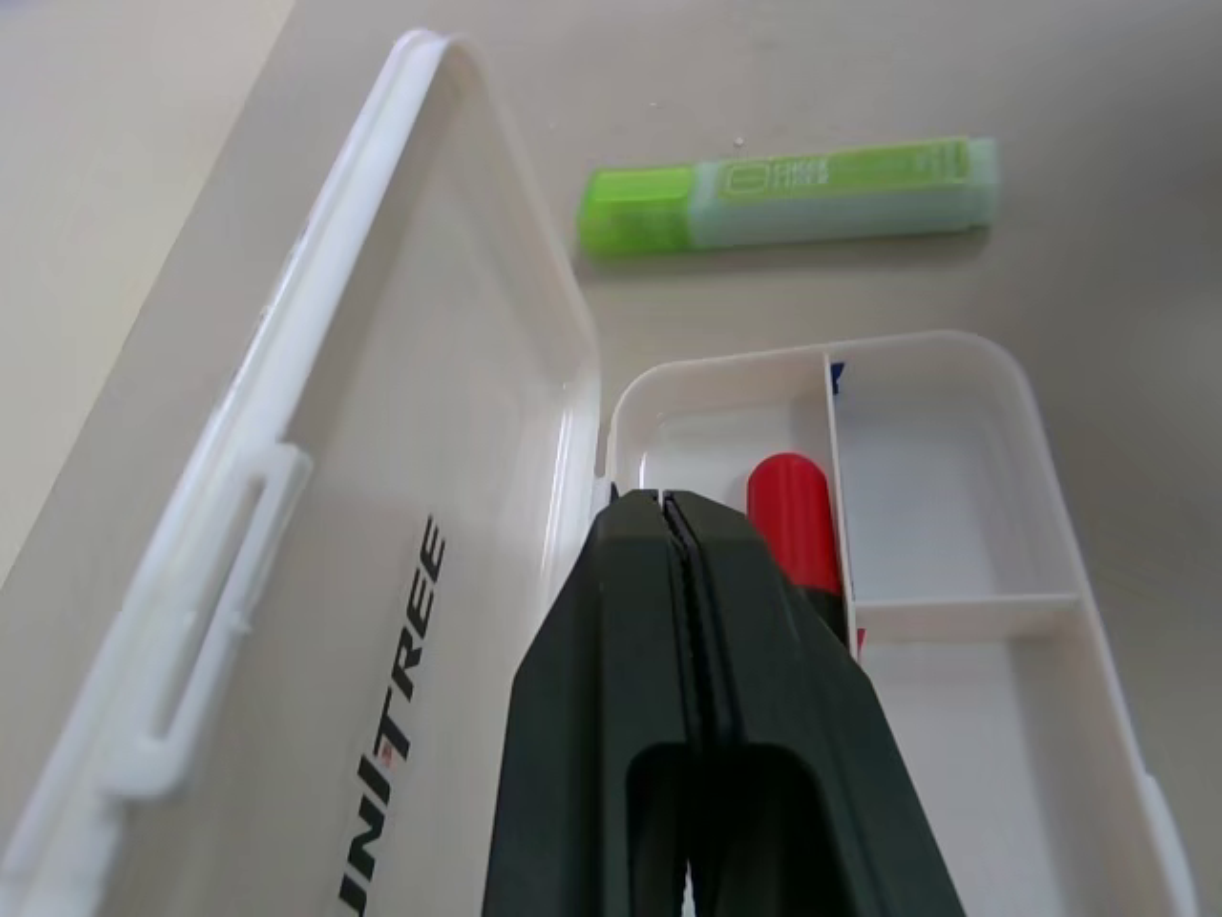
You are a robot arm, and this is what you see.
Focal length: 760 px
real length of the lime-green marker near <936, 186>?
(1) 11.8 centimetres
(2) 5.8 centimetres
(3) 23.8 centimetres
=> 1
